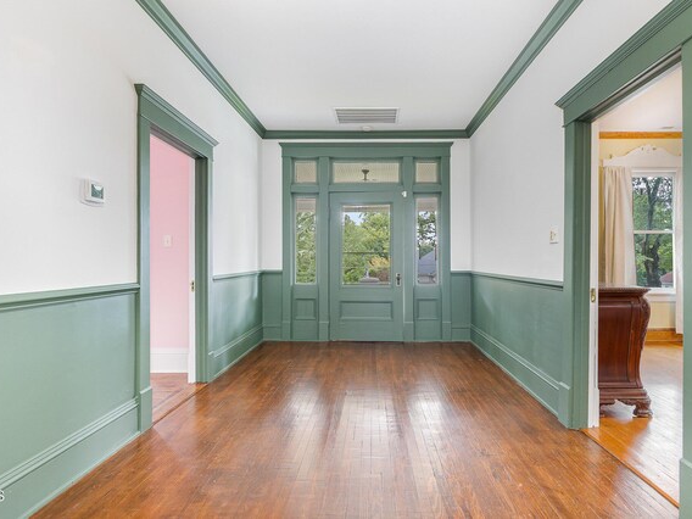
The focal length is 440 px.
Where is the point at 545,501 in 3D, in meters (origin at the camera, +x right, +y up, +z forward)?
(0.94, -1.13, 2.02)

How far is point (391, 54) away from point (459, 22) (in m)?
0.68

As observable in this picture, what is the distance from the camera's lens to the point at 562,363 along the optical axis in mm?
3034

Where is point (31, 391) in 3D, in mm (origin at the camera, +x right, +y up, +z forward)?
(-1422, -598, 1997)

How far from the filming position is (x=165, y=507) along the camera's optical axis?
79.3 inches

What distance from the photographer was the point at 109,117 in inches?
101

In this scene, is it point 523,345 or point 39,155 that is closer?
point 39,155

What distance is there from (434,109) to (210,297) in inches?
127

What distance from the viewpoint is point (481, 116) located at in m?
5.04

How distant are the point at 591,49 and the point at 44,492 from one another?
3782mm

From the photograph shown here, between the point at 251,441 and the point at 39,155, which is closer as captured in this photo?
the point at 39,155

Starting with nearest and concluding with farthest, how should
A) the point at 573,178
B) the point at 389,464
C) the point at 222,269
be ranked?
the point at 389,464 → the point at 573,178 → the point at 222,269

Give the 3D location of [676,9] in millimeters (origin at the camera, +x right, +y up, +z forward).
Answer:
(1451, 1098, 1880)

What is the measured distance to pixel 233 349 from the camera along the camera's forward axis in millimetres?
4709

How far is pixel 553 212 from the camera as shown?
3183mm

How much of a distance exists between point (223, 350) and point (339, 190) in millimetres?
2658

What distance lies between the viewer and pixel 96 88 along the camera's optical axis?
2.45 metres

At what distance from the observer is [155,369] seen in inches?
174

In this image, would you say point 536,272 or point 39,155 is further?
point 536,272

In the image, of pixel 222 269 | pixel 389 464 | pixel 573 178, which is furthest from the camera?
pixel 222 269

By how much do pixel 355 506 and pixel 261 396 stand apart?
1.76 metres

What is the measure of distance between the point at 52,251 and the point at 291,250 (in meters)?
3.89

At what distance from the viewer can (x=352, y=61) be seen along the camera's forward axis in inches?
150
